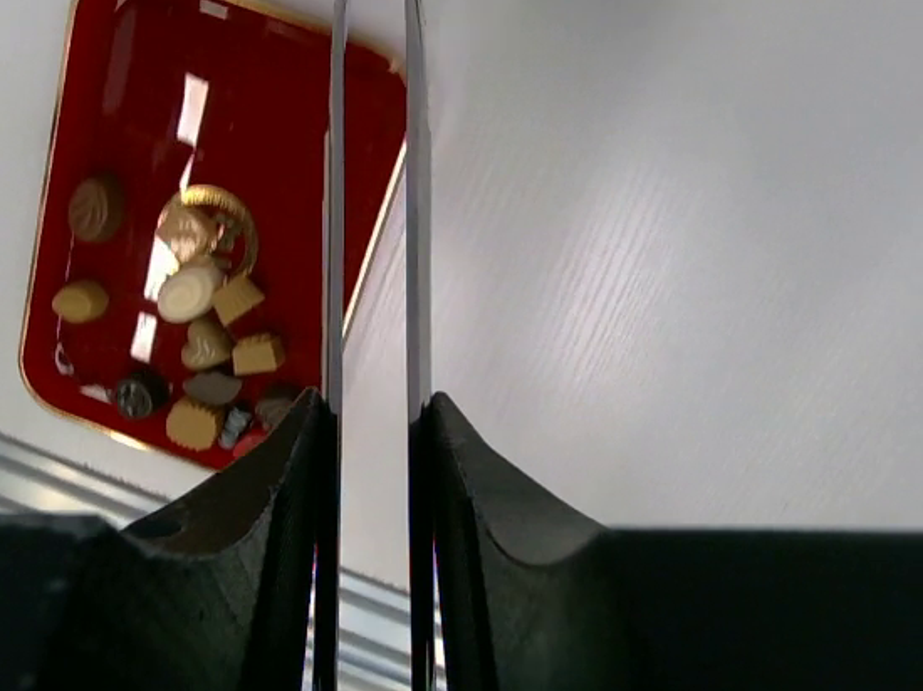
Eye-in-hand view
<question>For alignment with the red tray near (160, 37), what lateral step should the arm take?</question>
<answer>Just about 10.8 cm left.</answer>
<question>how far do the fingers have to go forward to get to the red tray</question>
<answer>Estimated 22.4 cm.</answer>
